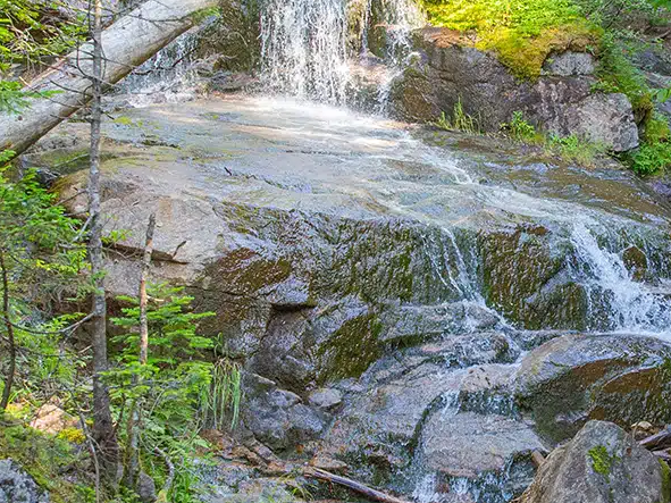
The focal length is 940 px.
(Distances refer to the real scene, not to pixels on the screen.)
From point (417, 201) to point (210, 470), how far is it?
4.53 meters

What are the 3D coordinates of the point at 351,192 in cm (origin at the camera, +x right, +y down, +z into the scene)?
(20, -65, 1055)

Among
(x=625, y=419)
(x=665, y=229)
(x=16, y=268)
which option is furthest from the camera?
(x=665, y=229)

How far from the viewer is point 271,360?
892 centimetres

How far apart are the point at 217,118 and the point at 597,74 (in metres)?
6.12

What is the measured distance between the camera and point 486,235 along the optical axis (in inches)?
393

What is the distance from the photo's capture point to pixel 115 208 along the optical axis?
364 inches

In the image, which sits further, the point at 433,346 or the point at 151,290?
the point at 433,346

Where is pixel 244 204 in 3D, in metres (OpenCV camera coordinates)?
(-0.89, -0.46, 9.61)

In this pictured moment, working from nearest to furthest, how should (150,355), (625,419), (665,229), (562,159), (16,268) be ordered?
(16,268) → (150,355) → (625,419) → (665,229) → (562,159)

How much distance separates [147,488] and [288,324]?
387 centimetres

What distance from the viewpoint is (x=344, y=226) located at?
381 inches

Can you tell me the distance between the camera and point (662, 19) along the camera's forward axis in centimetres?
1807

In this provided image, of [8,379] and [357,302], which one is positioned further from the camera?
[357,302]

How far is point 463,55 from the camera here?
1507cm

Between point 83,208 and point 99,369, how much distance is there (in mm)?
4436

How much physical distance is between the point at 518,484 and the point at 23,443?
450cm

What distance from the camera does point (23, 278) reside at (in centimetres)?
554

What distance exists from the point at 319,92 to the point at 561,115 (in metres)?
3.95

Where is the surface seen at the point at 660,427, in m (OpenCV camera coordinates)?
(3.00, 1.62, 8.39)

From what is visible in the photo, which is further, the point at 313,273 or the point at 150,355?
the point at 313,273

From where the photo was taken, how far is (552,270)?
10044 millimetres

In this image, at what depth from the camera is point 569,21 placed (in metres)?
15.3
